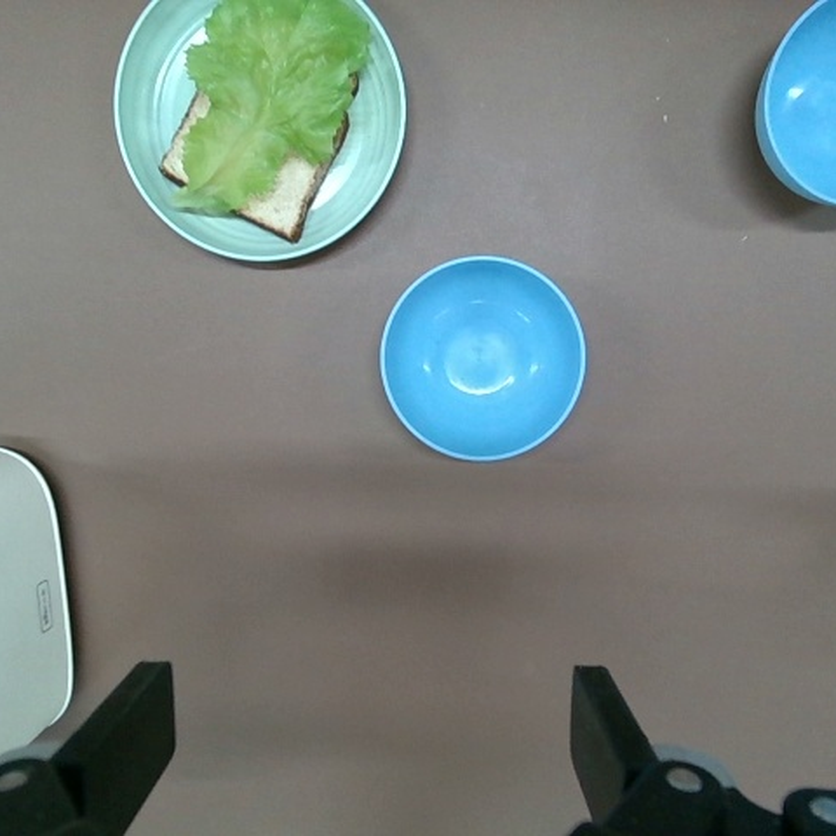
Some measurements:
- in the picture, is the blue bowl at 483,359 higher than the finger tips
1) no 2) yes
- 2
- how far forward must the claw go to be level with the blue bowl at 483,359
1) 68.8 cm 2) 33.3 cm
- 2
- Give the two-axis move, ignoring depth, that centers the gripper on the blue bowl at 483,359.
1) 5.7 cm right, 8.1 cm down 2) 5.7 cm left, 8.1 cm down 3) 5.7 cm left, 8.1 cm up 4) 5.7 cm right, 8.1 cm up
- 4
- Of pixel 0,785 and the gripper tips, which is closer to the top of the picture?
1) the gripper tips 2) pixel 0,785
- 1
